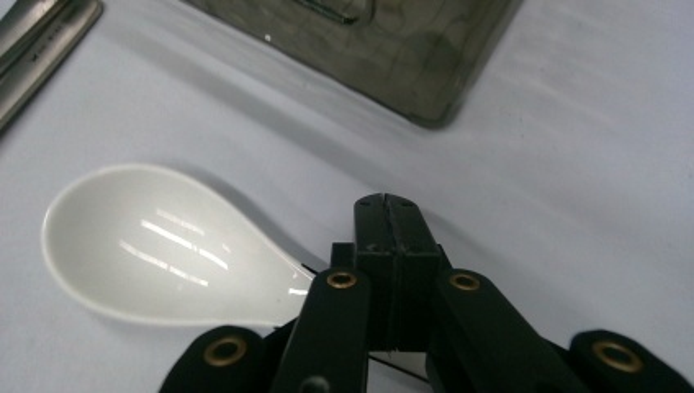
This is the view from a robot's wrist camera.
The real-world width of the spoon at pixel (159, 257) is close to 4.8 centimetres.
